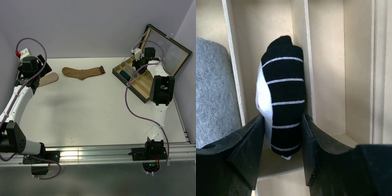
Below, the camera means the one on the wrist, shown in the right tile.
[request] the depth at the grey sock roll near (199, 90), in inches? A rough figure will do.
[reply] around 4 inches
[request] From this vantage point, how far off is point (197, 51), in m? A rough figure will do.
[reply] around 0.10 meters
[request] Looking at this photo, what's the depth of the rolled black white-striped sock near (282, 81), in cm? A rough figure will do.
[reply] around 13 centimeters
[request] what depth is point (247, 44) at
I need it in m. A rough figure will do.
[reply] around 0.15 meters
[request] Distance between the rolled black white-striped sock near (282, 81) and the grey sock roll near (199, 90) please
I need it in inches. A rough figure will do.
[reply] around 2 inches
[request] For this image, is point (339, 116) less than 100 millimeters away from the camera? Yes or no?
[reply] no
